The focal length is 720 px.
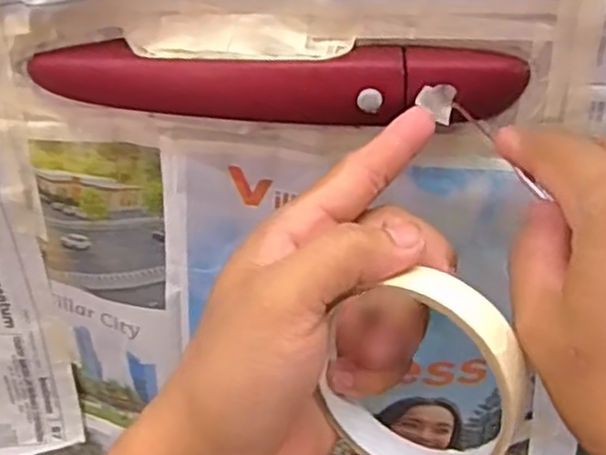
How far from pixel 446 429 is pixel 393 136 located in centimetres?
23.4

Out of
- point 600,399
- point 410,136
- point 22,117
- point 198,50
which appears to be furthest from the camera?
point 22,117

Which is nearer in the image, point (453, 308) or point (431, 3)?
point (453, 308)

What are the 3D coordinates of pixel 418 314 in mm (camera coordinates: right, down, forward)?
(47, 36, 294)

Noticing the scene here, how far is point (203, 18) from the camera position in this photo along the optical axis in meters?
0.341

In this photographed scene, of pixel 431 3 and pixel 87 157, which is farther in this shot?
pixel 87 157

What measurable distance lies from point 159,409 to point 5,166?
0.641ft

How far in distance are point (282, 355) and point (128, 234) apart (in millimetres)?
190

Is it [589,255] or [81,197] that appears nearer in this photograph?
[589,255]

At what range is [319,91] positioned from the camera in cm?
32.9

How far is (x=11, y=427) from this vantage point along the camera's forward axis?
50.7 centimetres

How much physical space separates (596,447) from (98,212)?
0.918 ft

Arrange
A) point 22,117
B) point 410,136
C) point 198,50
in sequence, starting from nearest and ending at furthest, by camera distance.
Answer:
point 410,136, point 198,50, point 22,117

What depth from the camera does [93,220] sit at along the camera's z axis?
0.401m

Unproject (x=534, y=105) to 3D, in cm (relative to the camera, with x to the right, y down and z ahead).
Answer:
(10.6, -5.6, 33.3)

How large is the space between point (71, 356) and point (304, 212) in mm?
268

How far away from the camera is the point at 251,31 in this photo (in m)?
0.332

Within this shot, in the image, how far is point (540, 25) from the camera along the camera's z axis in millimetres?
312

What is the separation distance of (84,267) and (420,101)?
22.0 cm

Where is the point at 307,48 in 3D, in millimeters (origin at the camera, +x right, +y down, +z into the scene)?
(2, -81, 328)

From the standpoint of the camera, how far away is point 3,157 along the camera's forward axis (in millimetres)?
388

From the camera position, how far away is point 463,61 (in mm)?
323

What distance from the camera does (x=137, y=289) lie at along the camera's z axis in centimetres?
42.4
